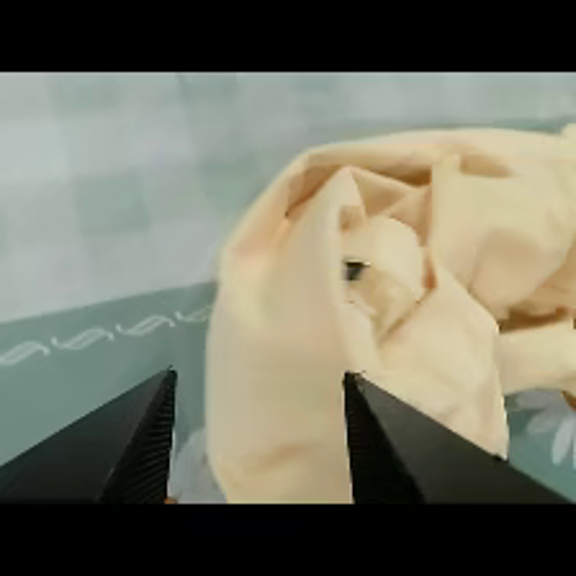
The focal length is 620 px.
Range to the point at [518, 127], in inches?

about 18.4 in

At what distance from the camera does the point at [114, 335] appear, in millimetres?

about 344 mm

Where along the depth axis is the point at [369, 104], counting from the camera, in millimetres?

about 430 mm

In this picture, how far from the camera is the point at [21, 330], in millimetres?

about 329 mm

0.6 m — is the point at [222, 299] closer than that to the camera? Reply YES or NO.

YES

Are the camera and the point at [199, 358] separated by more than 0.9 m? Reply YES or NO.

NO

